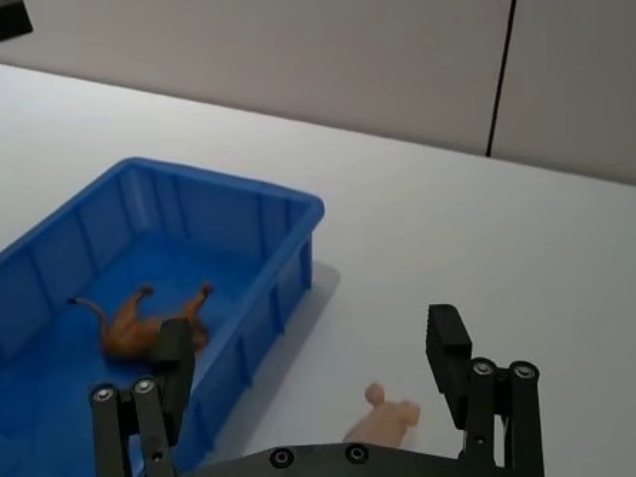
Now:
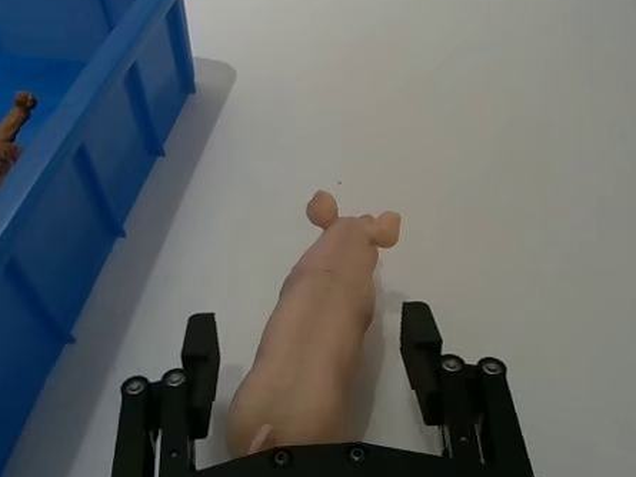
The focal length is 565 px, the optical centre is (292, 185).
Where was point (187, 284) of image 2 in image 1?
[287, 427]
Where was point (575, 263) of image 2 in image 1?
[556, 464]
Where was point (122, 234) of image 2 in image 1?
[249, 385]
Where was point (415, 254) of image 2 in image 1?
[440, 435]
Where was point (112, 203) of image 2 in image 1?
[249, 365]
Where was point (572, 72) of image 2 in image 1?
[591, 312]
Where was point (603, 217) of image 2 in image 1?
[586, 434]
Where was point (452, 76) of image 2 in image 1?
[496, 302]
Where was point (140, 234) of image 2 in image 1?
[262, 387]
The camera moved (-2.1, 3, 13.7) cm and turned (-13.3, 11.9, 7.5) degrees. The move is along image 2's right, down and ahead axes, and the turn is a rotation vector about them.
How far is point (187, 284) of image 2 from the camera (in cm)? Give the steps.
In image 1: (287, 427)
Lens distortion: small
Corrected for the turn = (287, 427) rotated by (13.3, -11.9, -7.5) degrees = (194, 292)
Shift in y = 292 - 284 = 8 px, too small to triangulate
Depth by eye ≈ 21.7 cm
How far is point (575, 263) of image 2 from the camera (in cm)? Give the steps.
In image 1: (556, 464)
Lens distortion: small
Corrected for the turn = (556, 464) rotated by (13.3, -11.9, -7.5) degrees = (431, 278)
Shift in x = 431 - 575 = -144 px
Pixels from centre = 431 - 292 = 139 px
Depth = (focal length · move right - pixels from centre · move ahead) / shift = (565 · (-2.1) - 139 · 13.7) / (-144) = (-1186.5 - 1904.3) / (-144) = -3090.8 / (-144) = 21.5 cm
